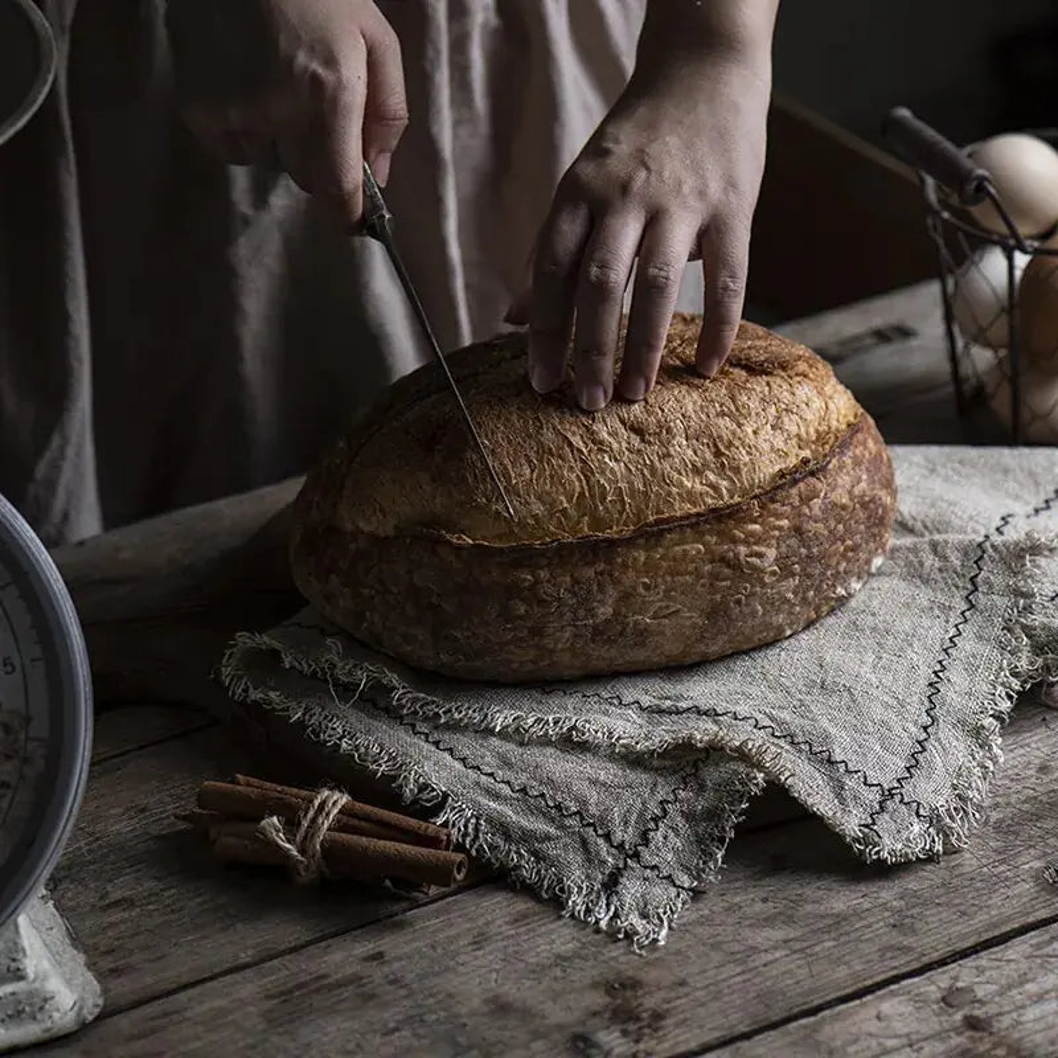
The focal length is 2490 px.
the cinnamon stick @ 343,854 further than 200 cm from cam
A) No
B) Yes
A)
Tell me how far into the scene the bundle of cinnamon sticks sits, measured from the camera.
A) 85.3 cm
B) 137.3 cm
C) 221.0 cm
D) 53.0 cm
A)
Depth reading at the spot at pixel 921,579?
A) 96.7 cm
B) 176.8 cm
A)
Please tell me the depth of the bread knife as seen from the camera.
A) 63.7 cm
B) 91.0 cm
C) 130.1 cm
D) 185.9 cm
B)
